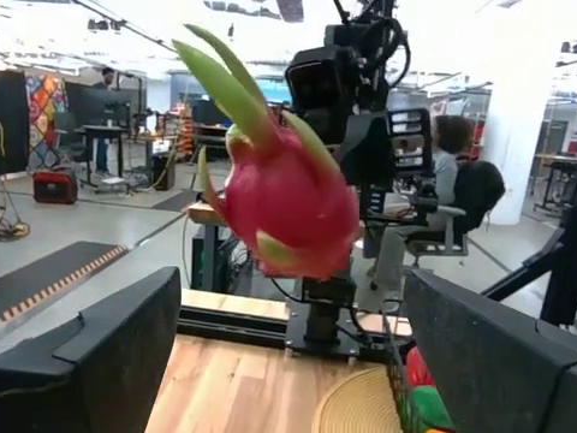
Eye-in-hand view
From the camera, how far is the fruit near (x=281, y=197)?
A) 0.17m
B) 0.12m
B
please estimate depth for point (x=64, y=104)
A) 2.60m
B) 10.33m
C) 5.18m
C
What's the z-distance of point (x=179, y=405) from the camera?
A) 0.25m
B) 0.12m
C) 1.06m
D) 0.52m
D
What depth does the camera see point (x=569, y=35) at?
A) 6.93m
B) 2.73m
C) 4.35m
C
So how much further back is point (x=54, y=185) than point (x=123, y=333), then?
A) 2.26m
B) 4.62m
B
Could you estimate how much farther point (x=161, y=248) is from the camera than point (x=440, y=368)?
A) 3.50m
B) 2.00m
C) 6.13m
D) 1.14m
A
